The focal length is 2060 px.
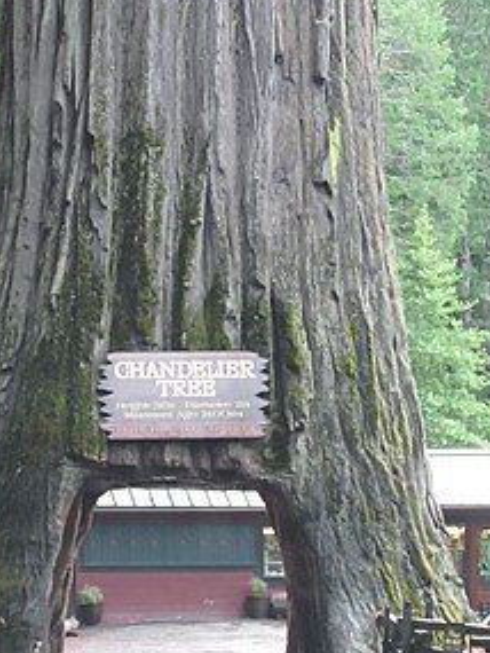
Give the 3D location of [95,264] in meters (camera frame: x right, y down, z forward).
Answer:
(-1.19, -0.49, 16.36)

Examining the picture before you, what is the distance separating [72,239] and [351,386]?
253 cm

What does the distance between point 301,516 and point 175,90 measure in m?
3.57

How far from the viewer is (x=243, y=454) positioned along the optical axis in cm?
1618

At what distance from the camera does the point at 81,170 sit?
1659 cm

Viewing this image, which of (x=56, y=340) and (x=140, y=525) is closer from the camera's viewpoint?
(x=56, y=340)

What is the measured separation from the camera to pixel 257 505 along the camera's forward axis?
30.9 meters

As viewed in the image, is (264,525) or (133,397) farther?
(264,525)

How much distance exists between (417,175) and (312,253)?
24119mm

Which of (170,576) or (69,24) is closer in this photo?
(69,24)

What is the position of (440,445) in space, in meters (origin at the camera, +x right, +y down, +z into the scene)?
(3.55, 2.15, 37.77)

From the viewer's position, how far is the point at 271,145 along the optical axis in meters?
16.8

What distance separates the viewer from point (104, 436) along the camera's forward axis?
16.0 metres

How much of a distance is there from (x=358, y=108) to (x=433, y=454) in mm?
14750

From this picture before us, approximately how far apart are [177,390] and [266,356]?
2.76ft

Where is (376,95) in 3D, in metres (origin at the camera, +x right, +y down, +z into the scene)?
(1.17, -2.05, 18.30)

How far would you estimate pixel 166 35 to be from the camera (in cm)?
1670

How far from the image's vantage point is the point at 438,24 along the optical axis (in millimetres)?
40372

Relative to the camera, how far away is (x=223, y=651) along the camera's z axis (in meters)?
24.1

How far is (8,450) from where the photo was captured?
52.9 feet

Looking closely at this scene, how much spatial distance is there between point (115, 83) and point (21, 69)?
1034 mm
